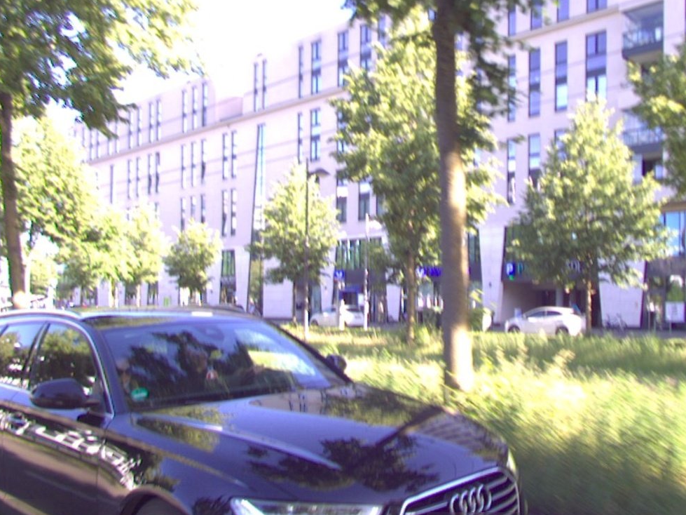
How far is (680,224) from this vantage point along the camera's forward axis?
3937 cm

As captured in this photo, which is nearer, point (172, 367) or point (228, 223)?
point (172, 367)

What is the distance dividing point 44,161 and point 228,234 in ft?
103

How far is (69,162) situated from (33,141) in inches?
99.7

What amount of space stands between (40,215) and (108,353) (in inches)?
1584

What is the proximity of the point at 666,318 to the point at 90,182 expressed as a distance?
36.2m

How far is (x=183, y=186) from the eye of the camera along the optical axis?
257 ft

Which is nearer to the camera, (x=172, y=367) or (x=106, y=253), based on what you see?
(x=172, y=367)

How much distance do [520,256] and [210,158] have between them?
170ft

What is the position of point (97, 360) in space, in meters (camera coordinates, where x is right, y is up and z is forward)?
(-1.95, -0.81, 5.74)

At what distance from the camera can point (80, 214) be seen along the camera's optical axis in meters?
42.4

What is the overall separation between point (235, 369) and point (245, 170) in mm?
66489

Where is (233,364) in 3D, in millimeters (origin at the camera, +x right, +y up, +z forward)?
(-807, -775, 5264)

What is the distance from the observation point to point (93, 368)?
5466mm

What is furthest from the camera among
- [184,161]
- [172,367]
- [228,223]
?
[184,161]

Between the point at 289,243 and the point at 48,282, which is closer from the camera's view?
the point at 289,243

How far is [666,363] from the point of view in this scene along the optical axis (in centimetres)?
1472

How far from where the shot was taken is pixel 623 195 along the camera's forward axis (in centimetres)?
2724

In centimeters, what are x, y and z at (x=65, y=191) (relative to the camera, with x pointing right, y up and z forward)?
(-1581, 366, 4184)

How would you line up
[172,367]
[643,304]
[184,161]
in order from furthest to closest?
[184,161], [643,304], [172,367]

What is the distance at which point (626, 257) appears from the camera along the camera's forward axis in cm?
2860

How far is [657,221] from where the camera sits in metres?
27.2

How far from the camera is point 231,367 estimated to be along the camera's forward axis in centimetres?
523
